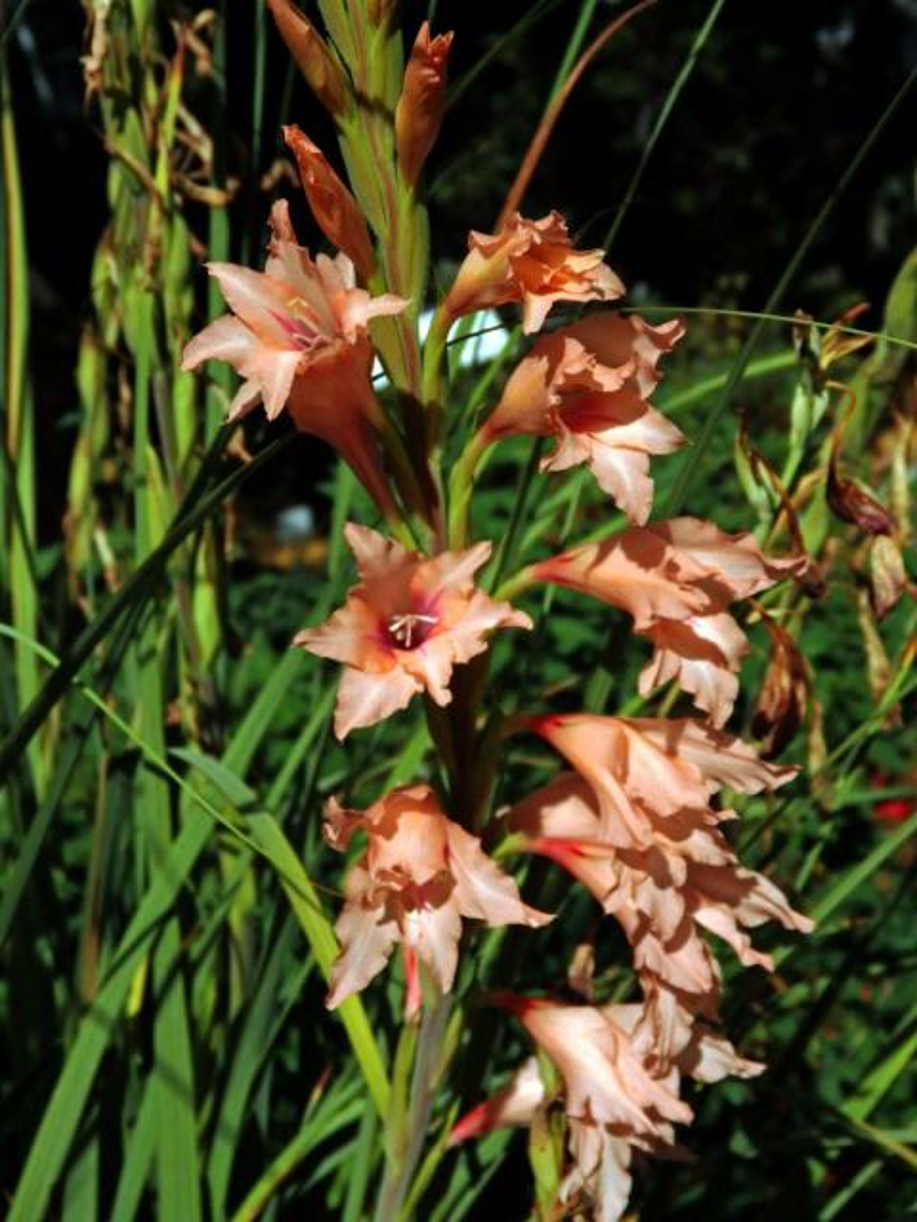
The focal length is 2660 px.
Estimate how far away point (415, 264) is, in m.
0.572
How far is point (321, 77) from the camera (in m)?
0.561
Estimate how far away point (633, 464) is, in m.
0.579
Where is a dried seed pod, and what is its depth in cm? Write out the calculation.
Pixel: (782, 692)
Endpoints: (776, 753), (784, 629)
Size in the image = √((784 − 776)² + (753 − 629)²) = 124 px
True size ≈ 3.2 cm
Distance from the camera = focal length × true size ÷ size in the image = 2660 × 3.2 ÷ 124 = 68.6 cm
